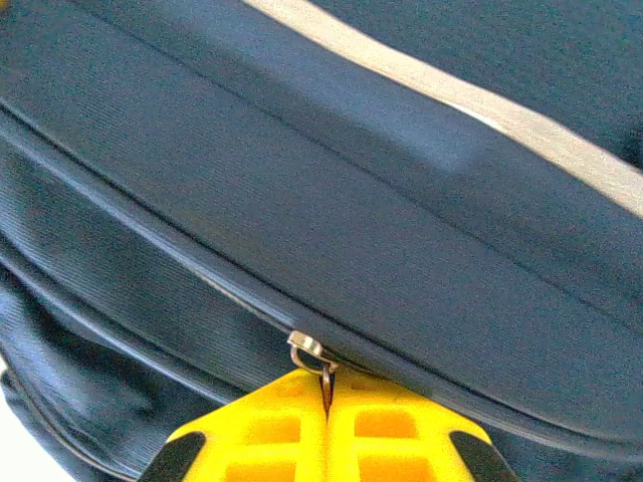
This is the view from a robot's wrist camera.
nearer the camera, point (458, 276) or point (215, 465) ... point (215, 465)
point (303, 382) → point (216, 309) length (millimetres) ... 32
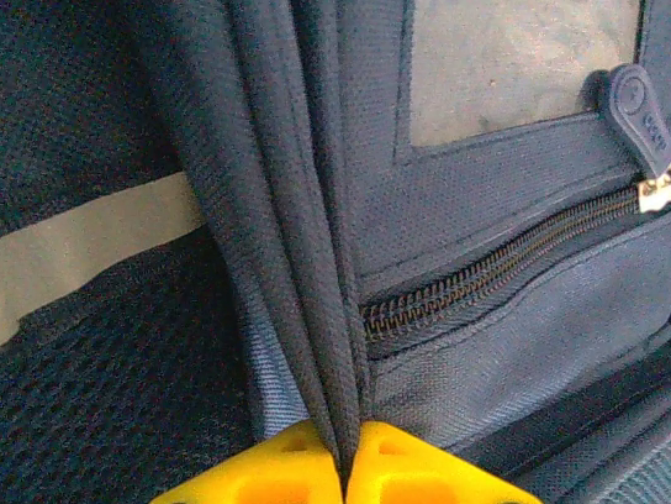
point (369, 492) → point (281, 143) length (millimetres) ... 50
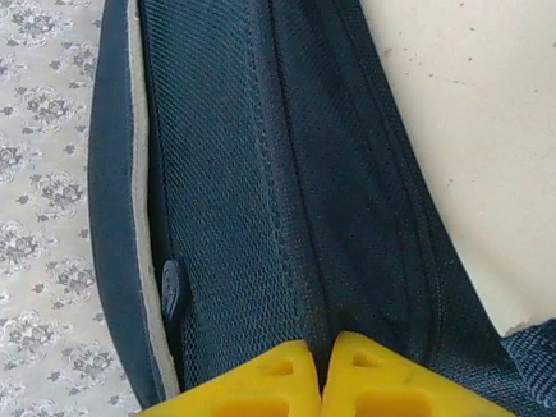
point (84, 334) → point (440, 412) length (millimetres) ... 705
